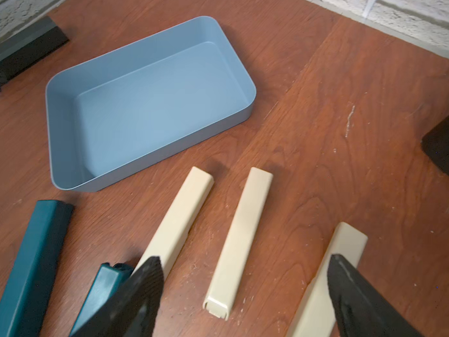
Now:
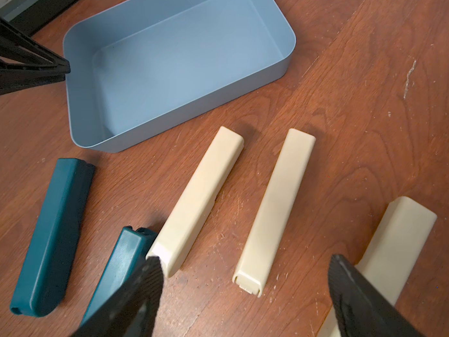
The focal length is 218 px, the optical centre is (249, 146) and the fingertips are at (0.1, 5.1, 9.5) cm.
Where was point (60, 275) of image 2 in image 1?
[34, 318]
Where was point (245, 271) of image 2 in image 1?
[214, 296]
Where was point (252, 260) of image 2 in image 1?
[220, 286]
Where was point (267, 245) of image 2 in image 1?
[233, 271]
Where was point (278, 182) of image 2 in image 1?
[243, 213]
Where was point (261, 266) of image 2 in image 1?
[228, 291]
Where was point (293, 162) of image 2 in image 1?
[255, 196]
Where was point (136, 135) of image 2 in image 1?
[116, 176]
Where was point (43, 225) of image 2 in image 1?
[19, 267]
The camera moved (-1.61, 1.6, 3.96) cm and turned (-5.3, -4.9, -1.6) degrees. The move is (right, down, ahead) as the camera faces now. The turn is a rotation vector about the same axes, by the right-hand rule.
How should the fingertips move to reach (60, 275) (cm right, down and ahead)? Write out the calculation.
Same point in image 1: (34, 318)
Lens distortion: small
Without the rotation = (34, 318) rotated by (5.3, 4.9, 1.6) degrees = (75, 272)
Shift in x = 75 − 60 = 15 px
Pixels from centre = 75 − 249 = -174 px
Depth = (focal length × move right − pixels from centre × move ahead) / shift = (218 × (-1.61) − (-174) × 3.96) / 15 = (-350.98 − (-689.04)) / 15 = 338.06 / 15 = 22.5 cm
Right of the camera ≈ -19.7 cm
Down from the camera ≈ 12.5 cm
From the fingertips = (right, down, depth) − fingertips = (-19.7, 12.5, 22.5) − (0.1, 5.1, 9.5) = (-19.8, 7.4, 13.0) cm
Between the fingers? no
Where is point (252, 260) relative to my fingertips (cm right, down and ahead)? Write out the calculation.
Same point in image 1: (220, 286)
Lens distortion: small
Without the rotation = (220, 286) rotated by (5.3, 4.9, 1.6) degrees = (236, 258)
Shift in x = 236 − 252 = -16 px
Pixels from centre = 236 − 249 = -13 px
Depth = (focal length × move right − pixels from centre × move ahead) / shift = (218 × (-1.61) − (-13) × 3.96) / (-16) = (-350.98 − (-51.48)) / (-16) = -299.5 / (-16) = 18.7 cm
Right of the camera ≈ 0.2 cm
Down from the camera ≈ 9.2 cm
From the fingertips = (right, down, depth) − fingertips = (0.2, 9.2, 18.7) − (0.1, 5.1, 9.5) = (0.1, 4.1, 9.2) cm
Between the fingers? no
